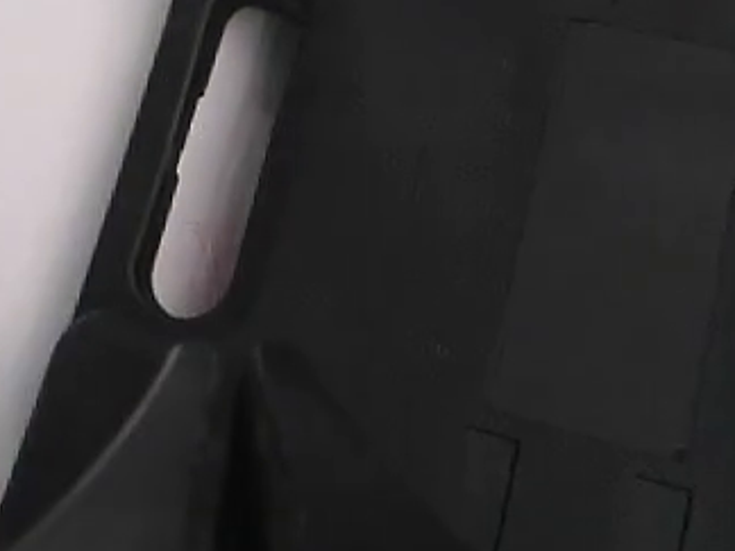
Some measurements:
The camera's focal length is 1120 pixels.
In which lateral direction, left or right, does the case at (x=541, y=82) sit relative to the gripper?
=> right
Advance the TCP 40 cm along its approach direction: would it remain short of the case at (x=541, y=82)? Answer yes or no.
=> no
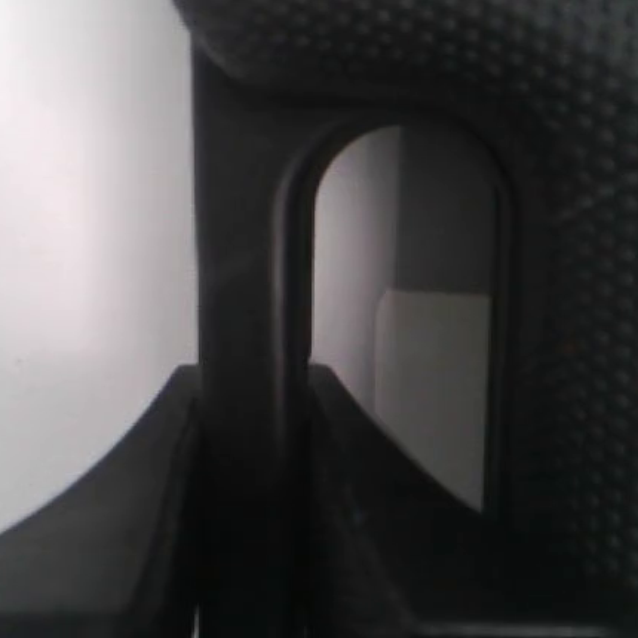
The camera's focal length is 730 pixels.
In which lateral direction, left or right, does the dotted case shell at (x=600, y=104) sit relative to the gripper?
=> right
